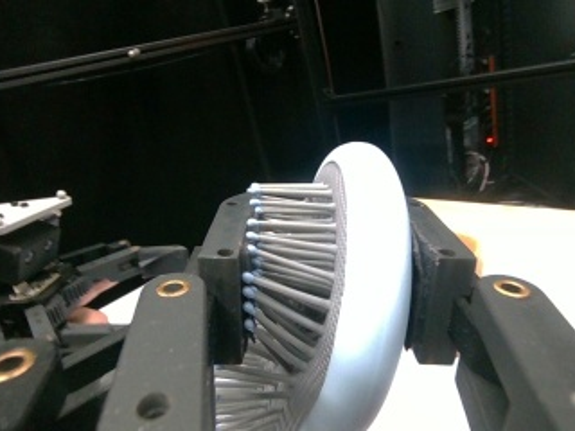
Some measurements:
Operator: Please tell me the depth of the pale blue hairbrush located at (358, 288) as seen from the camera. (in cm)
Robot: 7.7 cm
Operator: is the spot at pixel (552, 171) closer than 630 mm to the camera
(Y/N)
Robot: N
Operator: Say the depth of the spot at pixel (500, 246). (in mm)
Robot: 409 mm
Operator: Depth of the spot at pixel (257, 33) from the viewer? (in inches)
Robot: 53.8 in
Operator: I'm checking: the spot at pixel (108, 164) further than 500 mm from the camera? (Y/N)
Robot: Y
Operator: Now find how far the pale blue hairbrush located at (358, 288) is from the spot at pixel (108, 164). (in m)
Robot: 1.216 m
